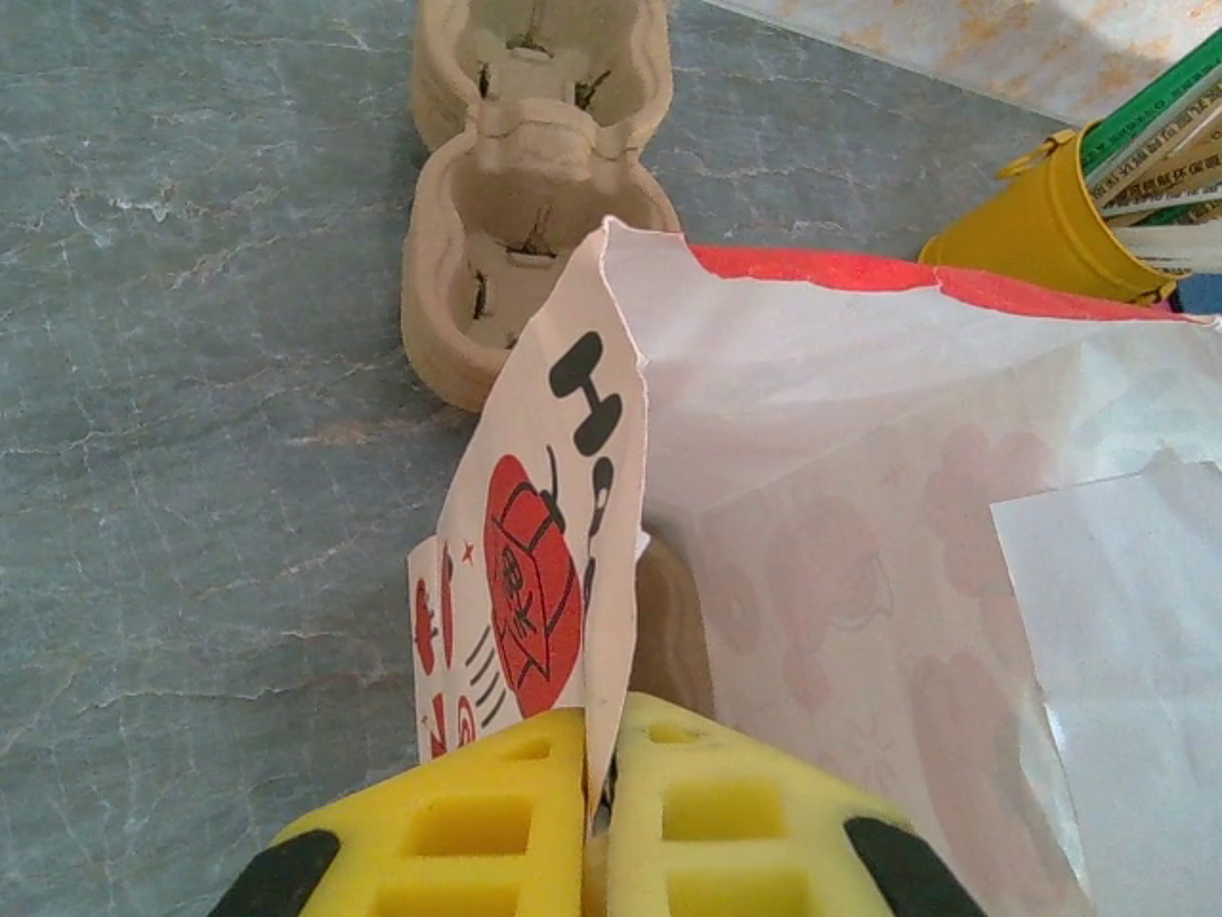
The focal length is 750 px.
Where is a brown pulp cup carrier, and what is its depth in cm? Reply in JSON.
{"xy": [592, 56], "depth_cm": 35.2}
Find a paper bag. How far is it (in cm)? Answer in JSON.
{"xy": [846, 419], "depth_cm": 18.7}
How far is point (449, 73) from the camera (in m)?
0.291
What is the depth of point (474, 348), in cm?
26.5
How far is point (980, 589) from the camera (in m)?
0.178
